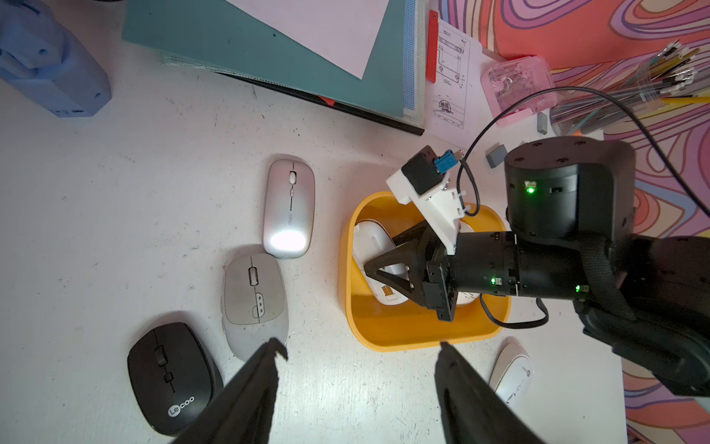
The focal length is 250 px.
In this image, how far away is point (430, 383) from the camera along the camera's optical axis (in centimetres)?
35.3

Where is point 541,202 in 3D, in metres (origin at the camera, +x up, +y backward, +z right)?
(0.010, -0.174, 0.130)

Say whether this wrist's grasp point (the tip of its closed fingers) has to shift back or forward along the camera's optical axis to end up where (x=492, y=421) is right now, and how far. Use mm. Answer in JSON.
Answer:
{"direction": "back", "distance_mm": 36}

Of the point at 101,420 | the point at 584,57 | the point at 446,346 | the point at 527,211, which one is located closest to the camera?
the point at 446,346

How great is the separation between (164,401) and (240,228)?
0.160 meters

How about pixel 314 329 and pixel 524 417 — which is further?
pixel 524 417

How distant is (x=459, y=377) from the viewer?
0.075 meters

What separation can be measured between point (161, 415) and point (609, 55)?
891 mm

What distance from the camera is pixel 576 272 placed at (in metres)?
0.191

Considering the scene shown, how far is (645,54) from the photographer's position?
1.620 ft

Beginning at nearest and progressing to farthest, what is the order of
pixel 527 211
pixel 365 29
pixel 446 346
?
pixel 446 346 → pixel 527 211 → pixel 365 29

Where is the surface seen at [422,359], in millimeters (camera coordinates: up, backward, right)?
(-188, -353, 94)

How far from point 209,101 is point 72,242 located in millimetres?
183

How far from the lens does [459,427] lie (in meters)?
0.077

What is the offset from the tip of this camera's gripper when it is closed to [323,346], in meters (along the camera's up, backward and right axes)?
(-0.096, -0.208, -0.041)

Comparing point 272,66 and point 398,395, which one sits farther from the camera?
point 398,395

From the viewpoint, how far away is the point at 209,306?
0.867ft

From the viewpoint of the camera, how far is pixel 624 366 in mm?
573

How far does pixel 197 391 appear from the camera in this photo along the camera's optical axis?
0.763 feet

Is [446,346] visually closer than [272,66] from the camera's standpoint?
Yes

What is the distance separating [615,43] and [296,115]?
2.098 feet

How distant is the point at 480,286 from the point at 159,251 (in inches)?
12.60

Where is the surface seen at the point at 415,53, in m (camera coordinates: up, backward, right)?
(0.232, -0.373, 0.088)

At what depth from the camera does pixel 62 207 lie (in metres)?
0.228

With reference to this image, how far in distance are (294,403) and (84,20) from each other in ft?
1.429

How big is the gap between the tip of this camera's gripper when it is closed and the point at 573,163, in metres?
0.173

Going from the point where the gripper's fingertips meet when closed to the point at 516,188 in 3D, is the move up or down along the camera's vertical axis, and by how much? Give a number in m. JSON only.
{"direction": "up", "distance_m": 0.071}
